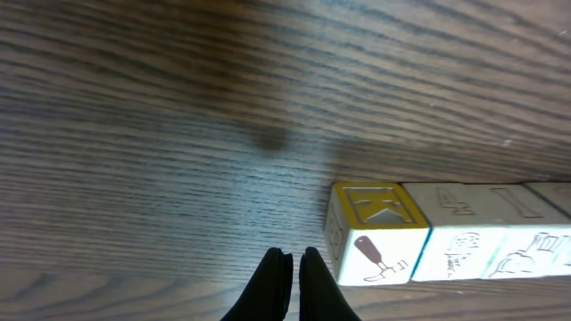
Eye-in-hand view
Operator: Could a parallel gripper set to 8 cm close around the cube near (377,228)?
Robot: yes
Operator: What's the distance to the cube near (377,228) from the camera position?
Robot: 10.3 cm
